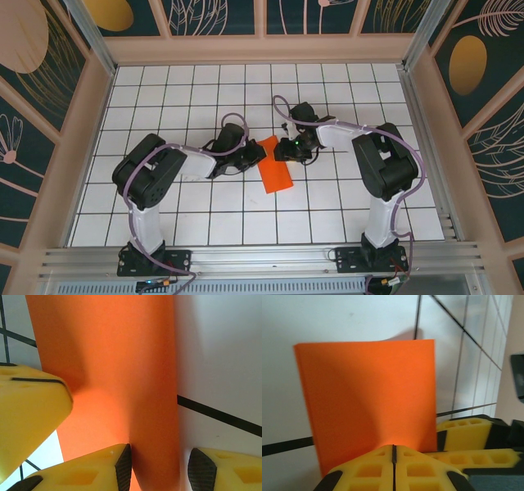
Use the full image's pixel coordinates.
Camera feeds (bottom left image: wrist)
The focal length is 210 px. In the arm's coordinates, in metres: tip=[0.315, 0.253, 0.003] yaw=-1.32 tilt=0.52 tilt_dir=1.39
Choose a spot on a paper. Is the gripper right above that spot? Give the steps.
Paper: pixel (107, 352)
Where the gripper would land: (166, 453)
Gap right in the image ≈ -0.023 m
Gap up in the image ≈ 0.044 m
Image right, in the arm's axes = (cos(yaw), sin(yaw)) = (cos(-1.32), sin(-1.32)) = (0.248, -0.969)
Image up, in the arm's axes = (-sin(yaw), cos(yaw)) = (0.969, 0.248)
Move = gap right * image right + gap up * image up = -0.023 * (0.248, -0.969) + 0.044 * (0.969, 0.248) = (0.037, 0.033) m
New position = tip + move = (0.315, 0.253) + (0.037, 0.033) = (0.352, 0.286) m
Distance to move = sqrt(0.037^2 + 0.033^2) = 0.050 m
Lined up (within 0.02 m)? 0.050 >= 0.02, so no
